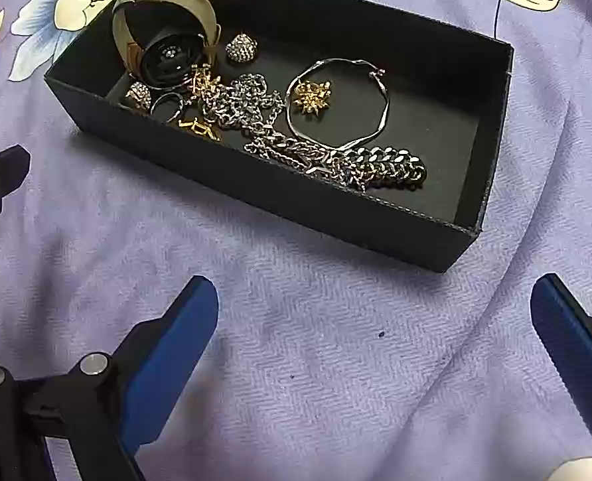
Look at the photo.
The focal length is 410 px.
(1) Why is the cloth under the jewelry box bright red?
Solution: The cloth isn't red; it's light purple.
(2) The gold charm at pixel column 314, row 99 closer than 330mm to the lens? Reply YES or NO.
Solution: YES
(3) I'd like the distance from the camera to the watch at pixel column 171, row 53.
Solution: Close to 190mm.
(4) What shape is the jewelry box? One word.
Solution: Rectangular
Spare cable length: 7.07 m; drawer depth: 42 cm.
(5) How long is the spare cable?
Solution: The spare cable is 7.07 m long.
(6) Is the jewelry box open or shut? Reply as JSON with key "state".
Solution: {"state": "open"}
